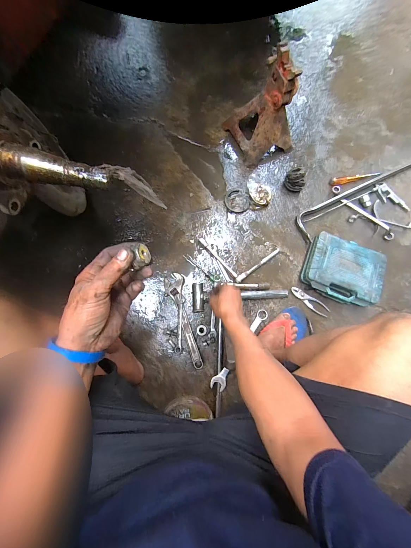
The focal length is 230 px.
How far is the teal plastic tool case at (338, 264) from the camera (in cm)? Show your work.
Opposite edges: (304, 259), (382, 288)
Real size across the view ≈ 27.6 cm
Apparent size = sqrt((382 - 304)^2 + (288 - 259)^2) = 83 px
Depth = focal length * real size / apparent size = 230 * 27.6 / 83 = 76.5 cm
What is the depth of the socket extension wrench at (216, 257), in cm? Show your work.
Opposite edges: (199, 238), (236, 278)
Real size across the view ≈ 18.0 cm
Apparent size = sqrt((236 - 199)^2 + (278 - 238)^2) = 54 px
Depth = focal length * real size / apparent size = 230 * 18.0 / 54 = 76.7 cm
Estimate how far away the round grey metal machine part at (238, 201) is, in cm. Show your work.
Opposite edges: (224, 201), (249, 201)
Real size across the view ≈ 8.9 cm
Apparent size = 249 - 224 = 25 px
Depth = focal length * real size / apparent size = 230 * 8.9 / 25 = 81.9 cm
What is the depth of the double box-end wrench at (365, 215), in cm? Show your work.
Opposite edges: (342, 199), (393, 238)
Real size across the view ≈ 22.8 cm
Apparent size = sqrt((393 - 342)^2 + (238 - 199)^2) = 64 px
Depth = focal length * real size / apparent size = 230 * 22.8 / 64 = 81.9 cm
